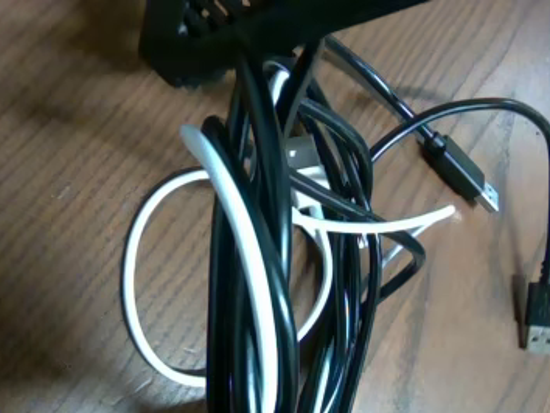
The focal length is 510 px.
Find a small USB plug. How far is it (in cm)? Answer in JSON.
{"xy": [546, 295], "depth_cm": 24.3}
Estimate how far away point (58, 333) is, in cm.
14.2
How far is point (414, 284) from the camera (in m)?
0.210
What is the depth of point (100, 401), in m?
0.146
